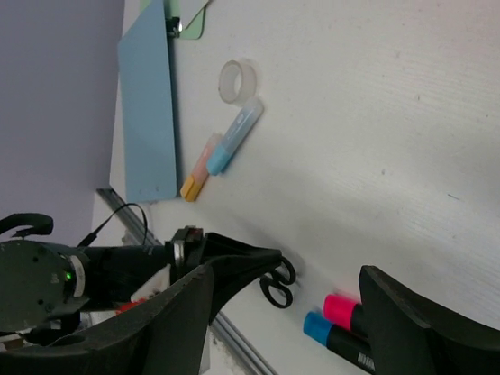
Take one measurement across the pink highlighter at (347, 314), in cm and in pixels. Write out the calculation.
Physical span ≈ 2.9 cm
Edges: (341, 327), (355, 300)
Apparent span = √((355 − 341)² + (327 − 300)²) = 30 px
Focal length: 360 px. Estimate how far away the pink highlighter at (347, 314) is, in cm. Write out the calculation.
Distance = focal length × physical span ÷ apparent span = 360 × 2.9 ÷ 30 = 34.8 cm
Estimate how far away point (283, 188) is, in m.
0.389
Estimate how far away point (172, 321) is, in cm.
9.8
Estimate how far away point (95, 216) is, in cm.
83.6
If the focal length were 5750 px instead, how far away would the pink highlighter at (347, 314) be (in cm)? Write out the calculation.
Distance = focal length × physical span ÷ apparent span = 5750 × 2.9 ÷ 30 = 555.8 cm
